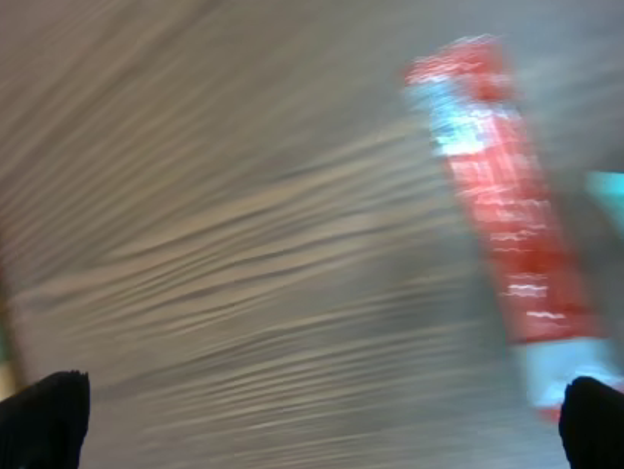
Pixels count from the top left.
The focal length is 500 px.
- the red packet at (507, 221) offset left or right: 7.4 cm right.
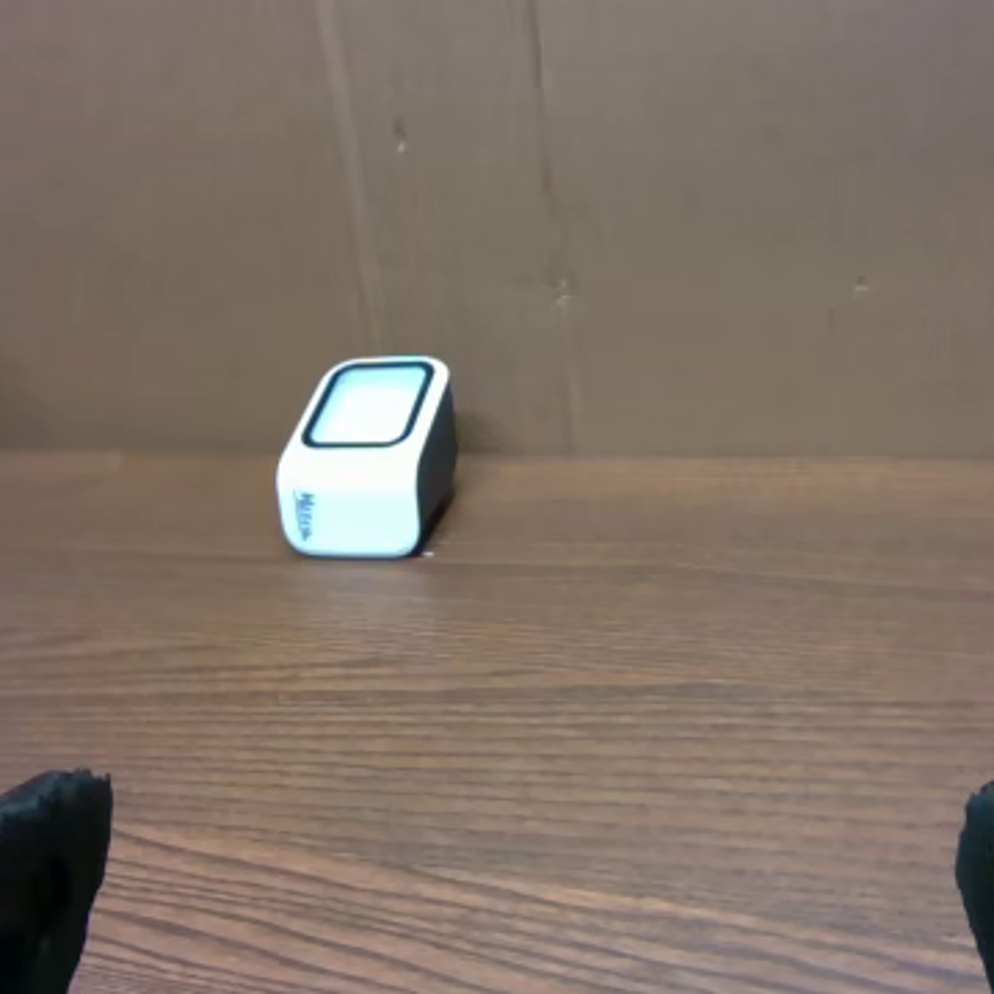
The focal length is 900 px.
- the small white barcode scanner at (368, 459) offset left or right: 10.0 cm left.
